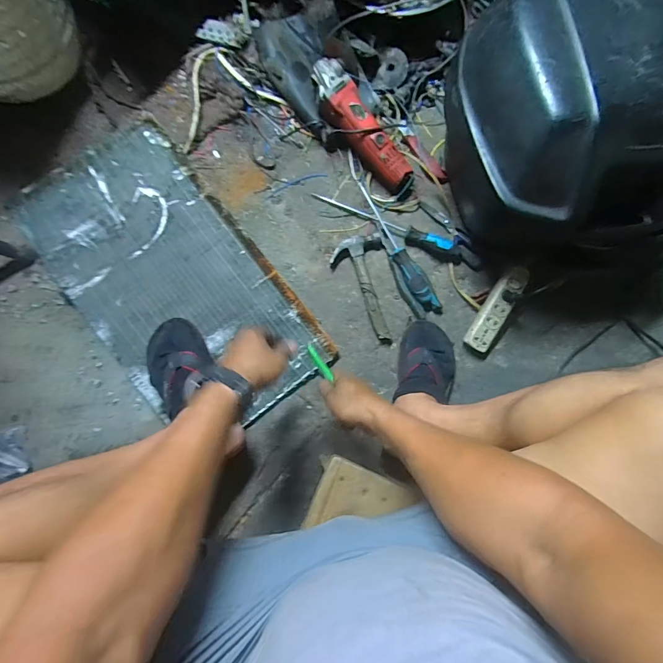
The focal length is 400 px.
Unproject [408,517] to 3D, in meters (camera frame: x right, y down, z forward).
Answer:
(0.097, 0.232, 0.496)

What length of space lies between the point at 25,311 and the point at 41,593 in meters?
0.669

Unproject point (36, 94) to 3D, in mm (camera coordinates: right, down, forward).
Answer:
(-582, -467, 782)

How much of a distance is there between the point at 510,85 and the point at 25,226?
0.868 meters

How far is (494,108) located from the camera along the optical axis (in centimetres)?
58.6

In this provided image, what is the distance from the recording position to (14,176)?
82.4 centimetres

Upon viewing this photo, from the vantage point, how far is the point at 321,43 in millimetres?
801

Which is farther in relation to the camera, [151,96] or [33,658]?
[151,96]

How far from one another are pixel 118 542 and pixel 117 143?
30.55 inches

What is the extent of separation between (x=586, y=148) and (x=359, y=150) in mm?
411

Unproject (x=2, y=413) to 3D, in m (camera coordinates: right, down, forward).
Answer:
(-0.589, 0.147, 0.709)

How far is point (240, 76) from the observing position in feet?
2.690

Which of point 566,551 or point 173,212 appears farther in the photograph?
point 173,212

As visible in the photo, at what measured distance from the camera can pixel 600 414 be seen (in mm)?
405

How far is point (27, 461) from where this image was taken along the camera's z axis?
68.5 cm

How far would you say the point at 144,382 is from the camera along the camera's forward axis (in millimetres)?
715

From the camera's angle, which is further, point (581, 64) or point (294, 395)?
point (294, 395)

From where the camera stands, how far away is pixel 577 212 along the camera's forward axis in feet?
1.919

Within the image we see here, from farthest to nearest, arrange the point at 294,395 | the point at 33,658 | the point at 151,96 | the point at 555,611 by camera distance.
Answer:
the point at 151,96 > the point at 294,395 > the point at 555,611 > the point at 33,658

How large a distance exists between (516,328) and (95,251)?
2.717 feet

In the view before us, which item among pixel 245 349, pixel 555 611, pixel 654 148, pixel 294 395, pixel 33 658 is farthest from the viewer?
pixel 294 395

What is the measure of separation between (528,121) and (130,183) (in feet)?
2.276

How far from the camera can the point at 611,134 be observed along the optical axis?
520 mm
